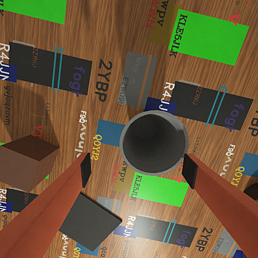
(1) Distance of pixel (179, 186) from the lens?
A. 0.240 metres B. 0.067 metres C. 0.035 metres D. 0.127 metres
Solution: A
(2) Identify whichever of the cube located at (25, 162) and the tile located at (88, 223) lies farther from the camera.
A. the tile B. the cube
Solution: A
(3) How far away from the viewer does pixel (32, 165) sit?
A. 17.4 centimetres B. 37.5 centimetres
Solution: A
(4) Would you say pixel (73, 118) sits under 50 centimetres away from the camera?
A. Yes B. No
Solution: A
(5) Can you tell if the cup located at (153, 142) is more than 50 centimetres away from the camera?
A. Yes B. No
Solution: B
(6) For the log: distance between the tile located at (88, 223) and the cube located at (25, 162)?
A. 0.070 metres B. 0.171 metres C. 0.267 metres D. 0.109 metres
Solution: B
